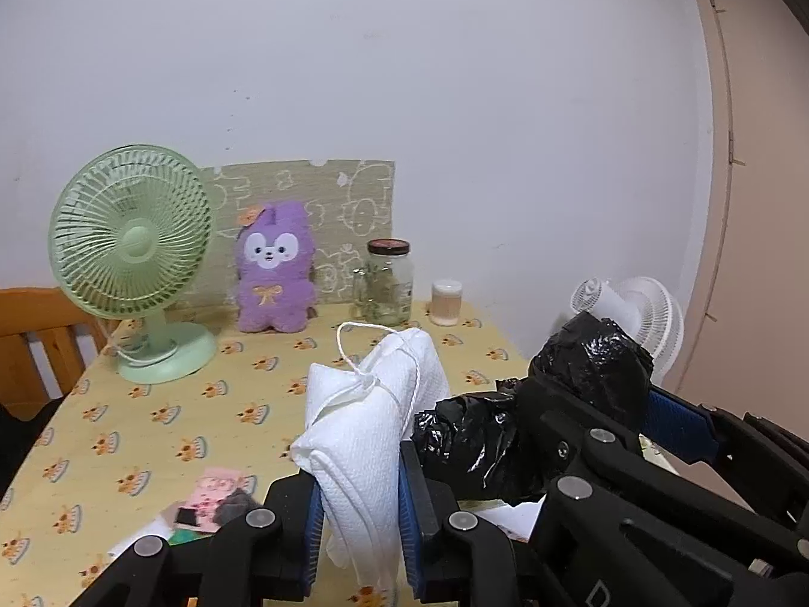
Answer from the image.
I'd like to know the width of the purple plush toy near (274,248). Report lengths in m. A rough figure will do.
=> 0.12 meters
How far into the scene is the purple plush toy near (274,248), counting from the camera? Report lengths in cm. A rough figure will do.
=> 58 centimeters
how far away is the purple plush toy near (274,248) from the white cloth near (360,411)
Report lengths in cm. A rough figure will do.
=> 53 centimeters
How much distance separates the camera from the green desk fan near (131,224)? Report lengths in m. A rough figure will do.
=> 0.34 meters
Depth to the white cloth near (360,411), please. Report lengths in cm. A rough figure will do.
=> 10 centimeters
